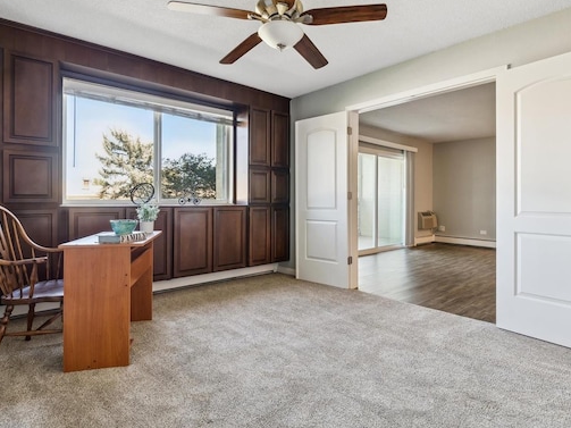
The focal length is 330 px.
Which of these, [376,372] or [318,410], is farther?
[376,372]

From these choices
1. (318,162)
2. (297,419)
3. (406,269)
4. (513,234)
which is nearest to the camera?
(297,419)

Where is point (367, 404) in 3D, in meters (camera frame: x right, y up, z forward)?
(0.42, -0.96, 1.65)

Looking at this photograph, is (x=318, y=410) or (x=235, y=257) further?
(x=235, y=257)

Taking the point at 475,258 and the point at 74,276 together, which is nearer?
the point at 74,276

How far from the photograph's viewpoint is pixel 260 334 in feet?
8.54

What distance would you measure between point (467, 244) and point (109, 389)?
26.1 ft

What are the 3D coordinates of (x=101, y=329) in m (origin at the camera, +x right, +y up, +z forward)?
(-1.13, -0.72, 2.14)

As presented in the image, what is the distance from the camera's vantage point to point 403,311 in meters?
3.06

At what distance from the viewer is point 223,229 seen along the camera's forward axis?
14.1 ft

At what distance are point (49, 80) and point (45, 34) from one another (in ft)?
1.31

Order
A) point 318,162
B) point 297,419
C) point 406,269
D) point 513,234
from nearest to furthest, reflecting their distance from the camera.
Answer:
point 297,419 < point 513,234 < point 318,162 < point 406,269

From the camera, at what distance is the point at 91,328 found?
213 cm

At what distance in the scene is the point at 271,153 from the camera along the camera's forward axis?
4699 mm

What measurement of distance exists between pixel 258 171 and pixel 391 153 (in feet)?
13.2

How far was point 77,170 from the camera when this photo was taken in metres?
3.57

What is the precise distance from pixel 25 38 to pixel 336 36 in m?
2.74

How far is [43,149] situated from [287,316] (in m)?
2.67

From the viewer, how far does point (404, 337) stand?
2465 mm

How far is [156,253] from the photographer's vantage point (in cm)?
375

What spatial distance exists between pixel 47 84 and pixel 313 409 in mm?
3465

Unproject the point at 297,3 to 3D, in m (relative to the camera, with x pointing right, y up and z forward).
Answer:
(0.09, 1.34, 2.06)

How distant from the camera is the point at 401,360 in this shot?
210 cm
